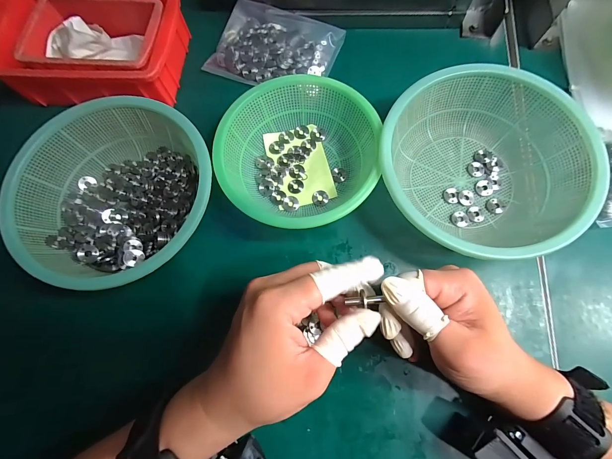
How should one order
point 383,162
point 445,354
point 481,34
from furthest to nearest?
1. point 481,34
2. point 383,162
3. point 445,354

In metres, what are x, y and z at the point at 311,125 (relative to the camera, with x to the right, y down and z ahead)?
(0.007, -0.121, 0.345)

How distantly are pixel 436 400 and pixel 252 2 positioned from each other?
19.49 inches

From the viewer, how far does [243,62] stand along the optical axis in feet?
1.225

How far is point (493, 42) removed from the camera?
37.4 cm

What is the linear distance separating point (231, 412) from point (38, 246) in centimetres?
24.4

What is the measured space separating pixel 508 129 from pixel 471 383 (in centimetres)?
26.3

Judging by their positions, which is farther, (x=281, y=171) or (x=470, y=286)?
(x=281, y=171)

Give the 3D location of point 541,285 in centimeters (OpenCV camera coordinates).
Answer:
(22.9, 5.4, 28.7)

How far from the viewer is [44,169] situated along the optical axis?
300 millimetres

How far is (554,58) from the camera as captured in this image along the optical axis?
0.370 m

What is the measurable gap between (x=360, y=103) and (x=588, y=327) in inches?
11.94

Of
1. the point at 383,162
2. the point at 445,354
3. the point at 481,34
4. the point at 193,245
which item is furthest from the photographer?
the point at 481,34

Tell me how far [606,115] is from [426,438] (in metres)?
0.392

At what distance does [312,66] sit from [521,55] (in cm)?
26.9

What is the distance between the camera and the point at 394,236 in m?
0.302

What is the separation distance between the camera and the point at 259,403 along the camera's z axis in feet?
0.598

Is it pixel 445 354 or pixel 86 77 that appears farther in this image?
pixel 86 77

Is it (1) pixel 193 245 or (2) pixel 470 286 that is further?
(1) pixel 193 245

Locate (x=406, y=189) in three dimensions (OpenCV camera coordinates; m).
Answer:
(0.109, -0.043, 0.321)

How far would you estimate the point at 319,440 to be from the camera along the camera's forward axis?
0.848 feet

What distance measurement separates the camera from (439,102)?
313 millimetres

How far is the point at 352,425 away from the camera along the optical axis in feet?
0.858
